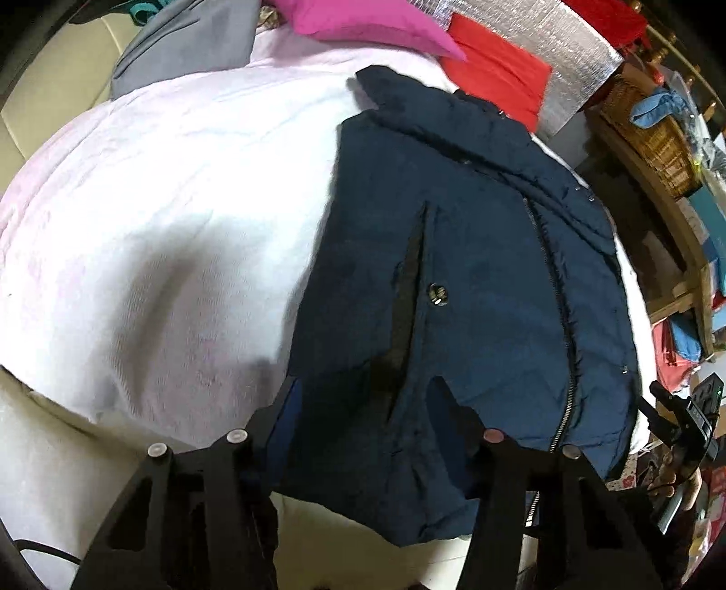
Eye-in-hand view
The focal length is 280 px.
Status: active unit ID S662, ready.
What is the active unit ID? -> The active unit ID is S662.
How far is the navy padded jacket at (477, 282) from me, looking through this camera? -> 185 mm.
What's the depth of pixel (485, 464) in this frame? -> 66 mm.
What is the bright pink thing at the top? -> It is a pink cushion.
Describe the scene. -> A dark navy garment is spread out on a white blanket, with colorful cushions and a grey cloth behind it. To the right are a wicker basket and a wooden piece of furniture among other household items. Black gripper parts are visible along the bottom edge.
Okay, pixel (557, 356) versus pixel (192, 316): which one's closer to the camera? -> Pixel (192, 316).
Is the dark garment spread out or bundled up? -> The dark garment is spread out.
